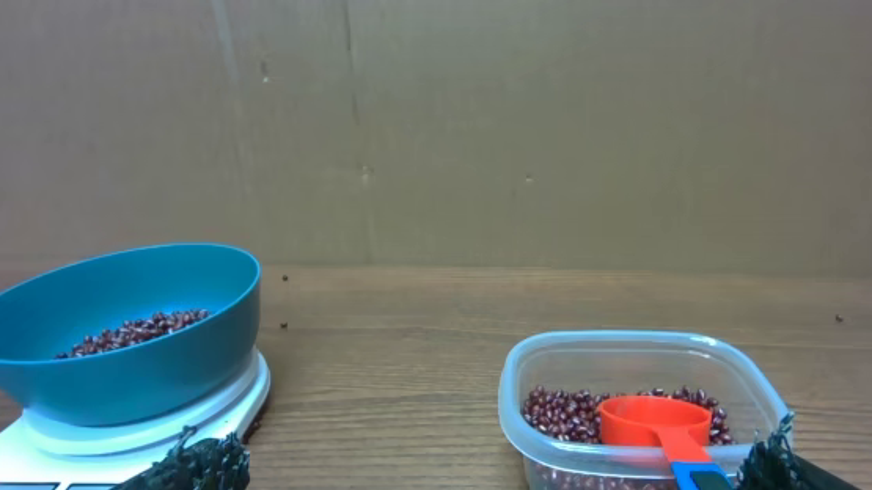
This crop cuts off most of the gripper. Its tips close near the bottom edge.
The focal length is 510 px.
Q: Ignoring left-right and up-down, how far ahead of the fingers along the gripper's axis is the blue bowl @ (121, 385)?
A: About 165 mm, forward only.
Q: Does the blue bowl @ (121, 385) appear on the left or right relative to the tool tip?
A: I'm going with left.
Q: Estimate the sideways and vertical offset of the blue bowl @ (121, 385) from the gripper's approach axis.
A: Go 216 mm to the left and 104 mm down.
